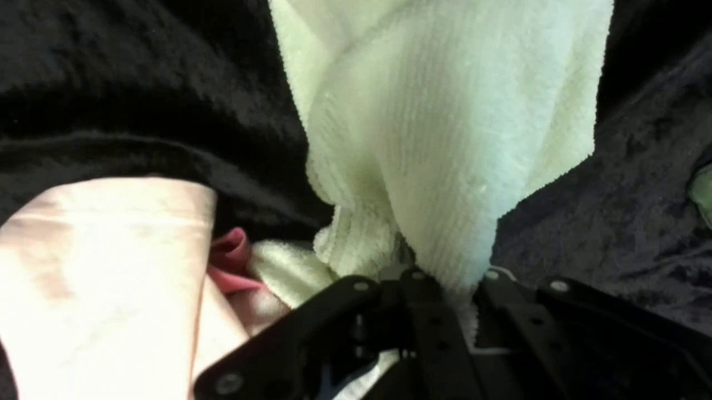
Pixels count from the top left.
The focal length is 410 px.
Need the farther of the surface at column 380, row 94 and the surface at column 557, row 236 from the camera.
The surface at column 557, row 236.
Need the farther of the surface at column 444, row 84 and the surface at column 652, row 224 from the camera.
The surface at column 652, row 224.
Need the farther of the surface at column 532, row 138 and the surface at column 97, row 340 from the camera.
The surface at column 97, row 340.
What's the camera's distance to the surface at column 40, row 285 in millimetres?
Approx. 202 mm.
